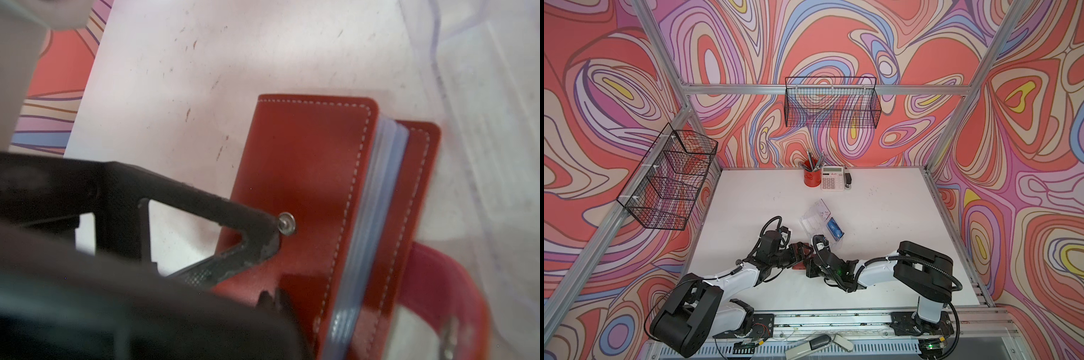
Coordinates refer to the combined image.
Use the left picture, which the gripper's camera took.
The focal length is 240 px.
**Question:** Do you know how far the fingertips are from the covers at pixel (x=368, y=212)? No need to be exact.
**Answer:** ~5 cm

